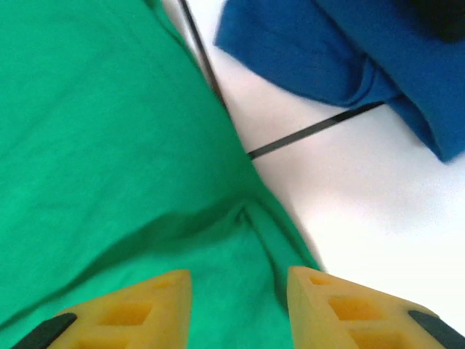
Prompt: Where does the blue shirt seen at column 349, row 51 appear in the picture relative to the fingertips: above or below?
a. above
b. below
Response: a. above

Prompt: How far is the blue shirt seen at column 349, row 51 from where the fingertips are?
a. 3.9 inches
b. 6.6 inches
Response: a. 3.9 inches

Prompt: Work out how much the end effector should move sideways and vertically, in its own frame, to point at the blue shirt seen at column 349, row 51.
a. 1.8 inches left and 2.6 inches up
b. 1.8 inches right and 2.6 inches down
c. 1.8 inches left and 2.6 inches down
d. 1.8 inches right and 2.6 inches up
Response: d. 1.8 inches right and 2.6 inches up

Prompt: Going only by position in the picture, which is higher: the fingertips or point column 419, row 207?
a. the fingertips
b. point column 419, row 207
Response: b. point column 419, row 207

